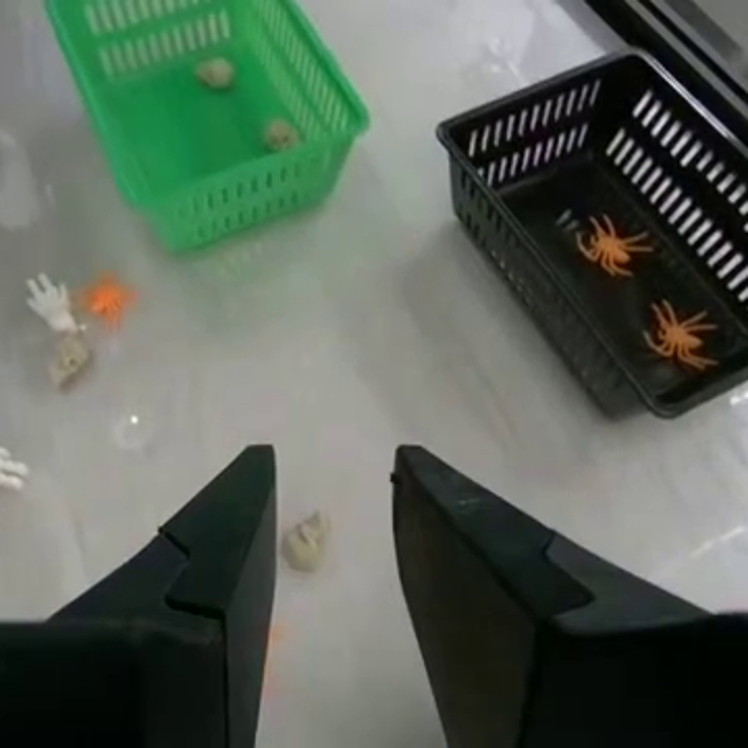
Operator: Would you say my fingertips are to the right of the green bin at (217, 104)?
Robot: Yes.
Operator: The green bin at (217, 104) is the goal: which vertical direction on screen gets the tan skull there?
Robot: up
Operator: Would a 30 cm advance of the gripper leave its fingertips short of the spot where they're even with the tan skull?
Robot: No.
